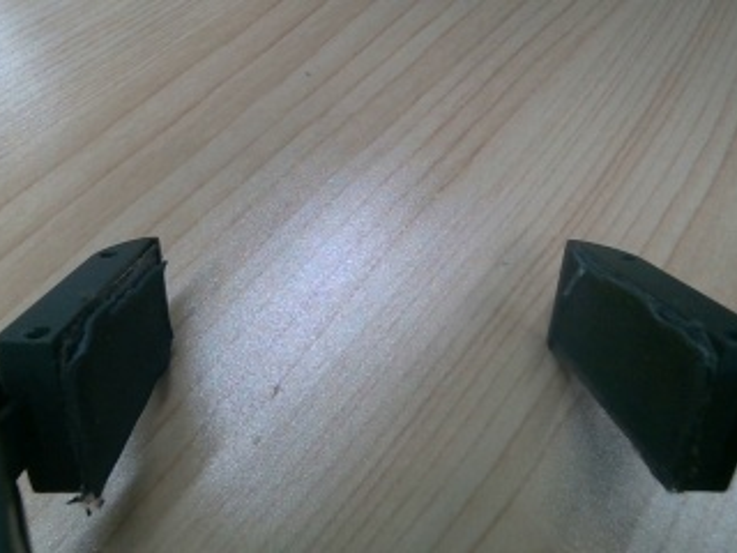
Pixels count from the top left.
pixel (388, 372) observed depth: 10.2 cm
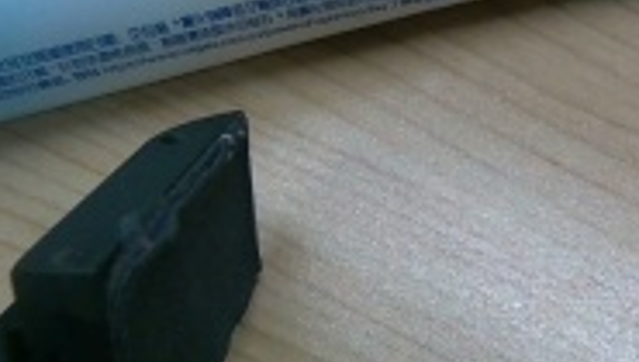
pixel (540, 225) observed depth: 10.4 cm
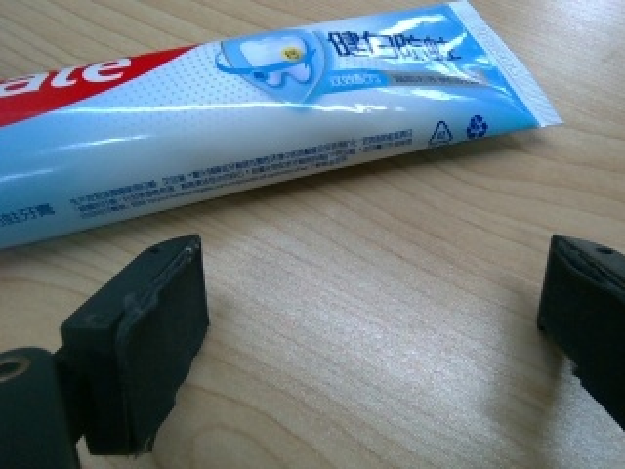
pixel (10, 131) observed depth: 9.3 cm
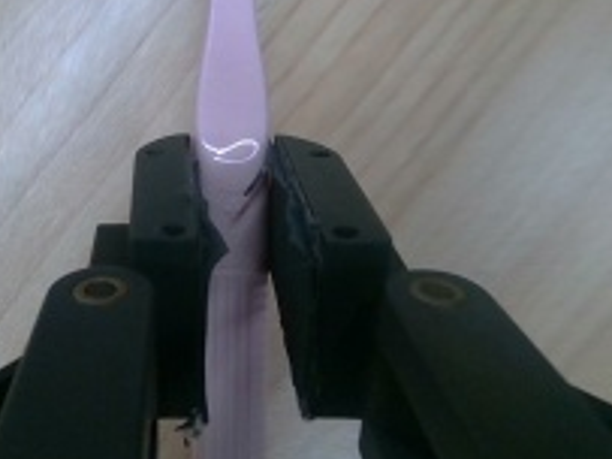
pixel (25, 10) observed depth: 12.3 cm
